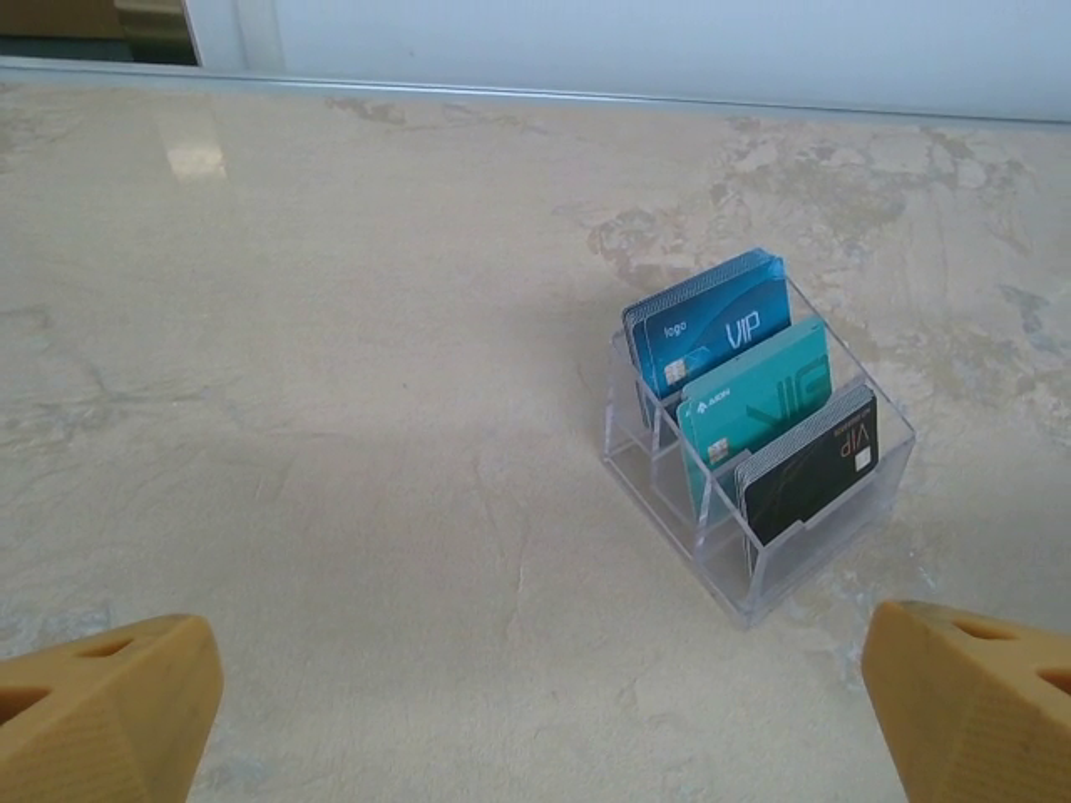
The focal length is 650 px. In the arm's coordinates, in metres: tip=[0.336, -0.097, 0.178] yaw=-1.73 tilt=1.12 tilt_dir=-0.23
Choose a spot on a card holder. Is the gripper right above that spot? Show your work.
Card holder: pixel (748, 576)
Going straight down, the gripper lands at: (461, 783)
Error right in the picture ≈ 0.107 m
Error up in the picture ≈ 0.072 m
Picture right, in the arm's axes = (cos(yaw), sin(yaw)) = (cos(-1.73), sin(-1.73)) = (-0.159, -0.987)
Picture up, in the arm's axes = (-sin(yaw), cos(yaw)) = (0.987, -0.159)
Move = error right · picture right + error up · picture up = 0.107 · (-0.159, -0.987) + 0.072 · (0.987, -0.159) = (0.054, -0.117) m
New position = tip + move = (0.336, -0.097) + (0.054, -0.117) = (0.390, -0.214) m
Distance to move = √(0.054² + (-0.117)²) = 0.129 m
Lined up (within 0.02 m)? 0.129 ≥ 0.02, so no
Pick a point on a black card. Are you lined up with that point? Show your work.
Black card: pixel (782, 497)
Going straight down, the gripper lands at: (461, 783)
Error right in the picture ≈ 0.116 m
Error up in the picture ≈ 0.096 m
Picture right, in the arm's axes = (cos(yaw), sin(yaw)) = (cos(-1.73), sin(-1.73)) = (-0.159, -0.987)
Picture up, in the arm's axes = (-sin(yaw), cos(yaw)) = (0.987, -0.159)
Move = error right · picture right + error up · picture up = 0.116 · (-0.159, -0.987) + 0.096 · (0.987, -0.159) = (0.076, -0.130) m
New position = tip + move = (0.336, -0.097) + (0.076, -0.130) = (0.412, -0.227) m
Distance to move = √(0.076² + (-0.130)²) = 0.151 m
Lined up (within 0.02 m)? 0.151 ≥ 0.02, so no
